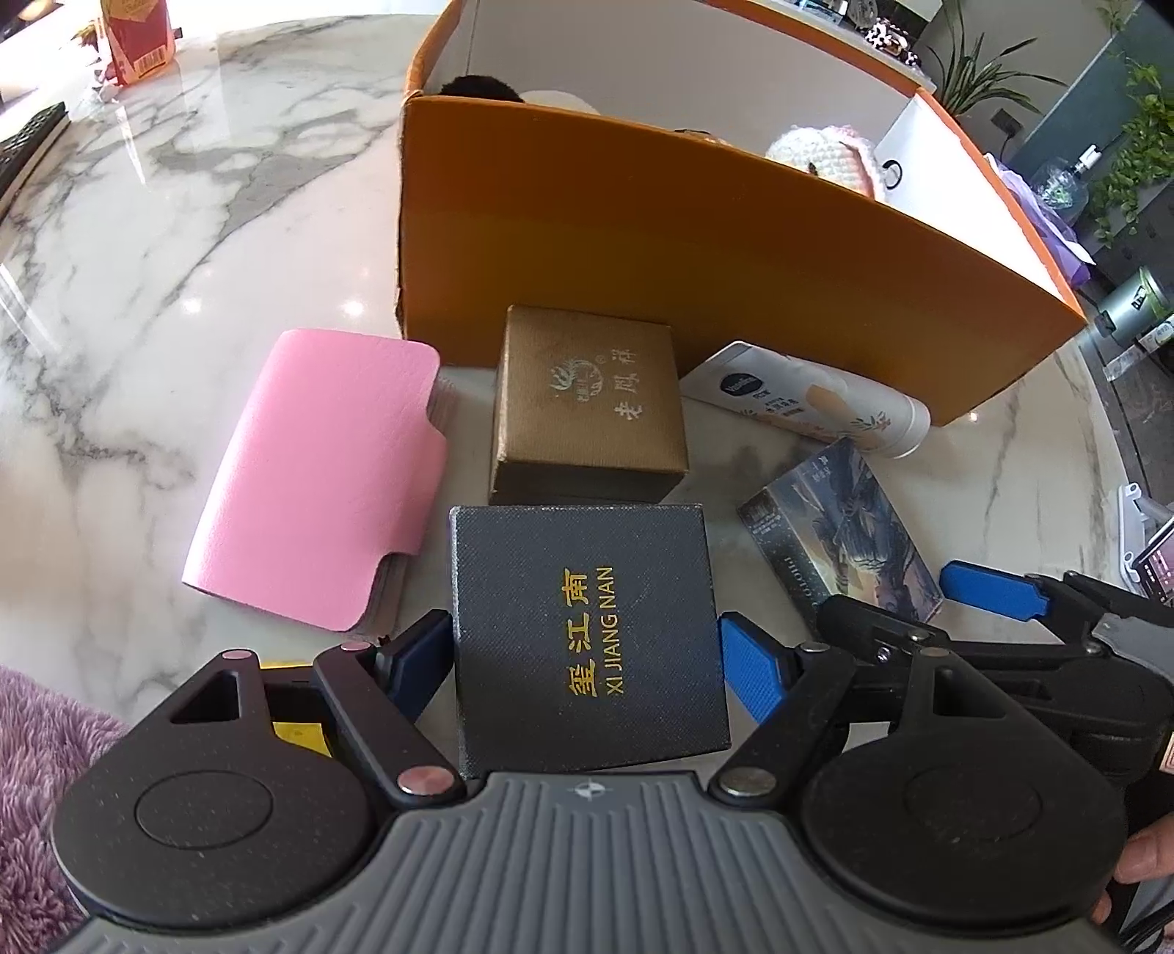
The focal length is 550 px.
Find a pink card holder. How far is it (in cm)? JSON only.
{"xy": [323, 478], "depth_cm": 15.7}
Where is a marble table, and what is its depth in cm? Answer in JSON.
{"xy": [184, 257], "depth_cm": 19.5}
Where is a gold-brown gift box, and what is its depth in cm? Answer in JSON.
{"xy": [591, 408], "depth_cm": 16.2}
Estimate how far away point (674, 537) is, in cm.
14.6
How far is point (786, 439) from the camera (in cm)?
23.1
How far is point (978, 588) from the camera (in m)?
0.19
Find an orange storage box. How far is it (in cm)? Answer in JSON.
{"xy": [698, 279], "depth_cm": 16.1}
